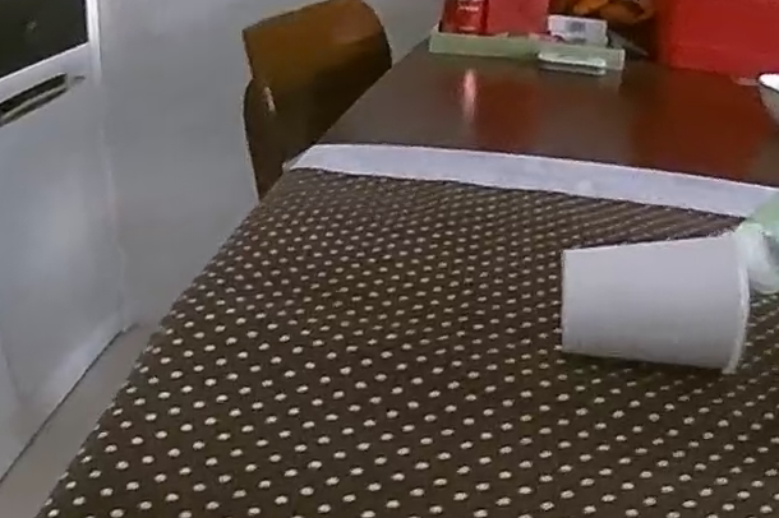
The white cup at column 671, row 300 is approximately 60 mm in width.
The span of the white cup at column 671, row 300 along its longest direction is 91 mm.
The range from the camera to the white cup at column 671, row 300 is 369 mm.
